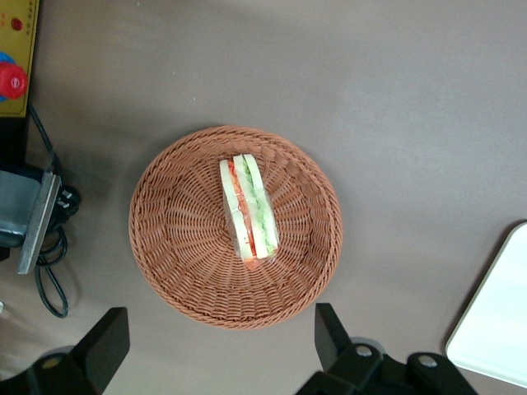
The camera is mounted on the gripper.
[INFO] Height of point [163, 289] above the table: 0.05m
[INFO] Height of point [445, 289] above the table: 0.00m
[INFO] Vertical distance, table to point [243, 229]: 0.11m
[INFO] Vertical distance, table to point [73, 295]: 0.00m
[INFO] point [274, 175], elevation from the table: 0.02m
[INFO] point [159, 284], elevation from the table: 0.05m
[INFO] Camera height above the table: 0.46m
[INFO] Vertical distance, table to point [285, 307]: 0.05m
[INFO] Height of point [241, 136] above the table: 0.06m
